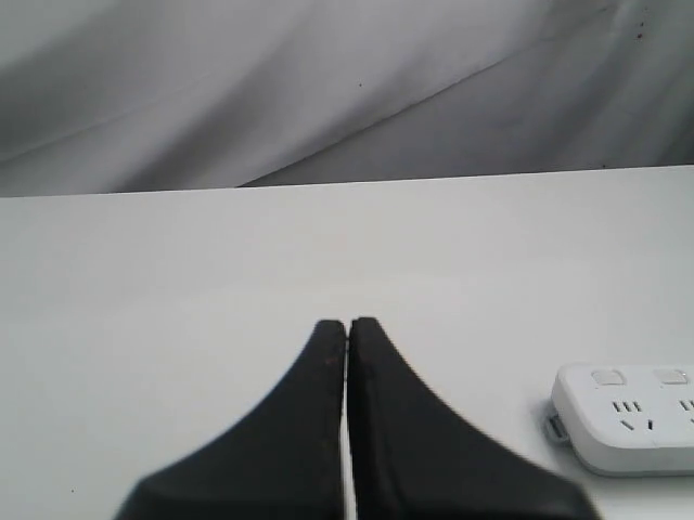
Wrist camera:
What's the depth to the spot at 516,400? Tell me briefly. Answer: In camera coordinates, the spot at 516,400 has a depth of 14.2in.
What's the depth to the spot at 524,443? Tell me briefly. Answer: In camera coordinates, the spot at 524,443 has a depth of 12.9in.
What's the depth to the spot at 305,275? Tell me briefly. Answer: In camera coordinates, the spot at 305,275 has a depth of 20.1in.
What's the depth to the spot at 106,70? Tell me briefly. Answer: In camera coordinates, the spot at 106,70 has a depth of 30.8in.
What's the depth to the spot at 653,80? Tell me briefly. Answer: In camera coordinates, the spot at 653,80 has a depth of 42.8in.
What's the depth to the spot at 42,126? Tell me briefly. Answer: In camera coordinates, the spot at 42,126 has a depth of 31.4in.
